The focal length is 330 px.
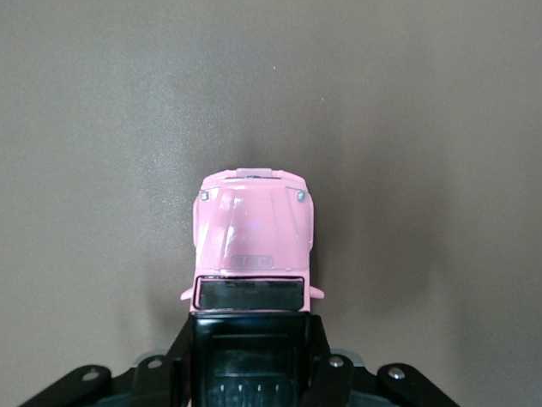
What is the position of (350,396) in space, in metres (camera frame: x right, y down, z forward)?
(0.024, 0.058, 0.099)

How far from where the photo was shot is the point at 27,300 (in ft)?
0.533

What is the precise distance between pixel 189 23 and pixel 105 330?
0.155 meters

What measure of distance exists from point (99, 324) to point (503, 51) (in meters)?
0.242

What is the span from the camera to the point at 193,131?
0.525ft

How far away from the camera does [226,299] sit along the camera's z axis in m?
0.120

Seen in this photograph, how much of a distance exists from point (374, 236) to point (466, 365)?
0.286 ft

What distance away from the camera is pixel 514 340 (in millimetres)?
174

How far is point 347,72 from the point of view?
0.161 m

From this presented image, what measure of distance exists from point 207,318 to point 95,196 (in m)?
0.088

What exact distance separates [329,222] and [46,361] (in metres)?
0.157

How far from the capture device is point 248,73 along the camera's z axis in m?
0.159

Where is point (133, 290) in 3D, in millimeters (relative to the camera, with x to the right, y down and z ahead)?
(-68, 43, 164)

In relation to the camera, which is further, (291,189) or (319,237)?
(319,237)

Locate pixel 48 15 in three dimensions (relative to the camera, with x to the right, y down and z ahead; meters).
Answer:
(-0.102, -0.087, 0.154)

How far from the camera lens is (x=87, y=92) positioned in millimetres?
157

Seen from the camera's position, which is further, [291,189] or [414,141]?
[414,141]

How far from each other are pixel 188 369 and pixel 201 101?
0.116 m

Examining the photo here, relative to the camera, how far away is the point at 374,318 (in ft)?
0.557

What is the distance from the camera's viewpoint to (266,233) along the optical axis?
0.127m

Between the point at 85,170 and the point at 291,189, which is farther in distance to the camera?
the point at 85,170
